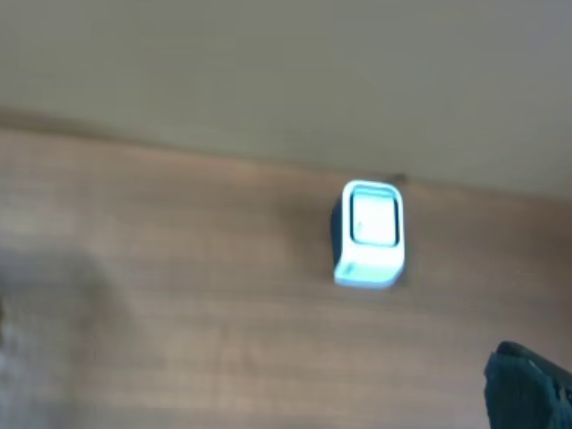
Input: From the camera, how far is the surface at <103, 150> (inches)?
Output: I'd say 28.8 in.
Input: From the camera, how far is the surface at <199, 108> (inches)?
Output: I'd say 27.4 in.
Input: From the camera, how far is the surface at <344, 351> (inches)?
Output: I'd say 25.6 in.
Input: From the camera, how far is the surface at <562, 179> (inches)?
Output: I'd say 34.1 in.
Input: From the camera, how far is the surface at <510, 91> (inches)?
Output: I'd say 27.5 in.
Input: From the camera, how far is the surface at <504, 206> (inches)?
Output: I'd say 34.2 in.
